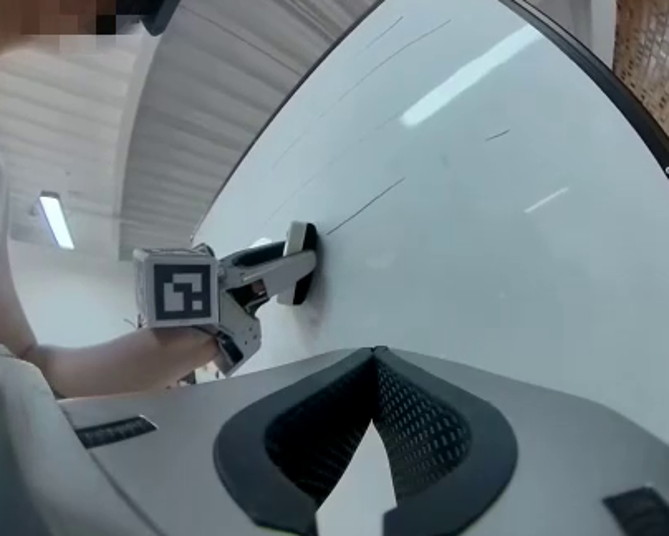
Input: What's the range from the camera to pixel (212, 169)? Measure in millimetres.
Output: 2336 millimetres
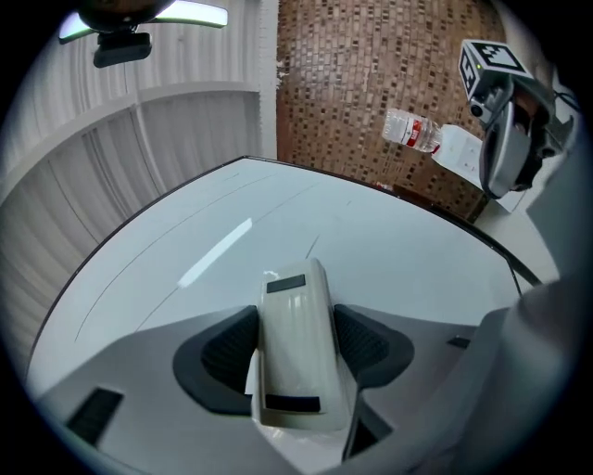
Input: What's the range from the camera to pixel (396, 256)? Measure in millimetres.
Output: 188 millimetres
